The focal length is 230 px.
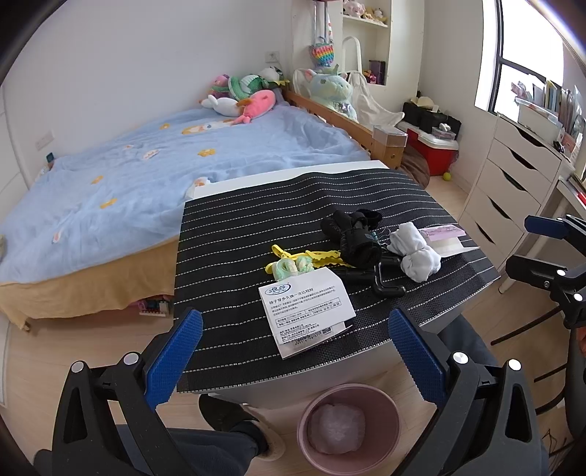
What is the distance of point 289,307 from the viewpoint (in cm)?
16.6

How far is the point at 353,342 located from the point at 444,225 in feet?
0.794

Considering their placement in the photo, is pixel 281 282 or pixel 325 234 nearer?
pixel 281 282

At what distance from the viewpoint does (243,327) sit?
0.662 ft

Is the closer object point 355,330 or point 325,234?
point 355,330

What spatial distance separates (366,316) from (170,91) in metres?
1.585

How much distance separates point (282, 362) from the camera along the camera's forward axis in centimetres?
17.9

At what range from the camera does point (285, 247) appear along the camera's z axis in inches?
10.65

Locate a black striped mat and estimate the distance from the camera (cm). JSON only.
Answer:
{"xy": [237, 234], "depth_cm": 29.0}

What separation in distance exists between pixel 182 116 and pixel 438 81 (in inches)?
71.95

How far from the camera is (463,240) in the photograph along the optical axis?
0.276 meters

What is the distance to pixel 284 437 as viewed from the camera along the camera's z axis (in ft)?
1.485

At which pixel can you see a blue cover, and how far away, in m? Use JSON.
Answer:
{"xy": [147, 176], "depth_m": 0.583}

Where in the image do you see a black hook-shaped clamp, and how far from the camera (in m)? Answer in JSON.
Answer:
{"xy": [388, 292], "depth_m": 0.209}

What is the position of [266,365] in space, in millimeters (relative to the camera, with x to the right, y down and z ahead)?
(-26, 102, 177)

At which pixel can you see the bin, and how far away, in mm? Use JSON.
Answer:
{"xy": [348, 426], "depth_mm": 432}

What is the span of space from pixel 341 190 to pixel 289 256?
17.4 cm

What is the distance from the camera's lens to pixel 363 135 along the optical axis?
535mm

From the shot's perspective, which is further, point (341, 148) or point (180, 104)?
point (180, 104)

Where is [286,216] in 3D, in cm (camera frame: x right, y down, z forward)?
(-1.2, -4.3, 31.0)

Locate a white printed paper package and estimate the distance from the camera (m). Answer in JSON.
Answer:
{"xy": [308, 311], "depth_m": 0.167}

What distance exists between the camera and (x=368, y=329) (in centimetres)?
19.7
